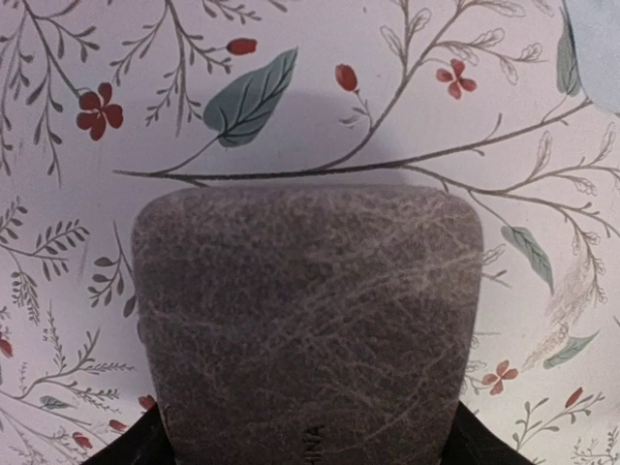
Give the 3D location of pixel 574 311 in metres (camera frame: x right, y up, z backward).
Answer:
(0.102, -0.032, -0.095)

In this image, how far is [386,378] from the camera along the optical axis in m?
0.06

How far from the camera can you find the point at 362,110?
8.6 centimetres

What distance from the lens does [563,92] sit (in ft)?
0.27

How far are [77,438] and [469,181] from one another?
19.1 centimetres

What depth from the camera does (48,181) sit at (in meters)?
0.09

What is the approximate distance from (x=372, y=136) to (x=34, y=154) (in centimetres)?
11.4

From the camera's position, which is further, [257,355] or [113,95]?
[113,95]

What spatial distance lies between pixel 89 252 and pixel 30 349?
0.207 feet

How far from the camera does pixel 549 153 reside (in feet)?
0.28

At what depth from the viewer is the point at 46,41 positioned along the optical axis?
8.1 centimetres

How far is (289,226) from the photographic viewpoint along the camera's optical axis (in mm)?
52

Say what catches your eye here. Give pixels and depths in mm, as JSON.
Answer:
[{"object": "tan-grey case", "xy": [310, 320], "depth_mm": 54}]

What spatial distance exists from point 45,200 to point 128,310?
49mm

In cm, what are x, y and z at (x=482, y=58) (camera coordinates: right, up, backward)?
(5.4, 5.2, -8.2)

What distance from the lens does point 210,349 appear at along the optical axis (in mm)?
55

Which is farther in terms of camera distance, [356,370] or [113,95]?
[113,95]
